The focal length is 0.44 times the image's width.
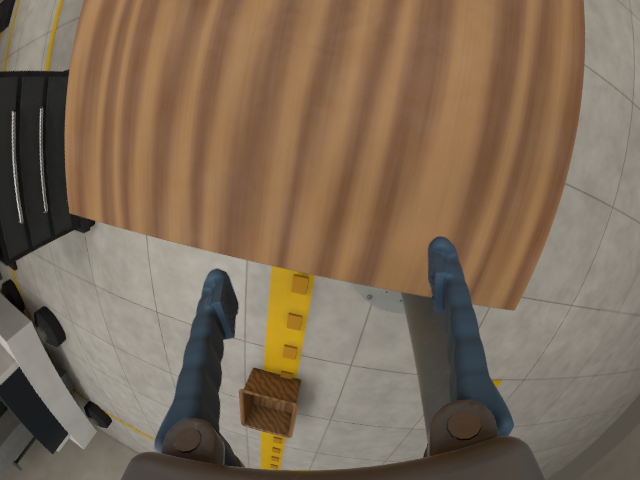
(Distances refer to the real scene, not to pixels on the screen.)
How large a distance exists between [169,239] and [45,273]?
104.97 inches

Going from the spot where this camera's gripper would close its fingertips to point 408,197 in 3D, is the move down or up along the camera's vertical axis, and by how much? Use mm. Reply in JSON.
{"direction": "up", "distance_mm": 59}

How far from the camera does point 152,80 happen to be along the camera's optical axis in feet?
0.717

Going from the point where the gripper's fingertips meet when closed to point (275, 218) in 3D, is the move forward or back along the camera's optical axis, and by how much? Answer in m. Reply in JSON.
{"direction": "forward", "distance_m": 0.081}

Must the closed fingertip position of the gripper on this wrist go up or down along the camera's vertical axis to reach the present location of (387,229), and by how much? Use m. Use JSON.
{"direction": "up", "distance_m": 0.032}

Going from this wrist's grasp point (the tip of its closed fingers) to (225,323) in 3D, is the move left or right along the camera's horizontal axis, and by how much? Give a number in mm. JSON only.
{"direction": "left", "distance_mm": 57}

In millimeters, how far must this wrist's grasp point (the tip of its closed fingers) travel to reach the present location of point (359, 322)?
1208

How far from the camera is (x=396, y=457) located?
1.803 meters

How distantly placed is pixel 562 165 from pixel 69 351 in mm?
3754

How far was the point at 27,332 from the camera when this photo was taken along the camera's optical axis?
61.02 inches

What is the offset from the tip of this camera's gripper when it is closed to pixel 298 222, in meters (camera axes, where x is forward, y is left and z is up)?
(0.079, 0.025, 0.038)

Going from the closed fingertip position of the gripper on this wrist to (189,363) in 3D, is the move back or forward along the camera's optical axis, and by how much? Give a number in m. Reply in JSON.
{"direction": "back", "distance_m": 0.076}

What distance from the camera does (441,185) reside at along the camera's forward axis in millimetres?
225

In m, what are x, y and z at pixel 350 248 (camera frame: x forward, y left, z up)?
(0.257, -0.028, -0.008)

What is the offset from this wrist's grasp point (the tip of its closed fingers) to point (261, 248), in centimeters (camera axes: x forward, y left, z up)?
(9.4, 6.2, 1.4)

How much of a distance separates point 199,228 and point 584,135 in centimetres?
151.9

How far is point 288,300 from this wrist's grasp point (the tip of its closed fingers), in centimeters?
117.1

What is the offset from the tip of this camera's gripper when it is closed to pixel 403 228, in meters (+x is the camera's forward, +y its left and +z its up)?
(0.068, -0.069, 0.033)

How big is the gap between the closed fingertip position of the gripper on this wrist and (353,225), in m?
0.085

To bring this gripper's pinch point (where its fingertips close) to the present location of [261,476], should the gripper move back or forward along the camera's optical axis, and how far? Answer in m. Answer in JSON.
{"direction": "back", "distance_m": 0.132}
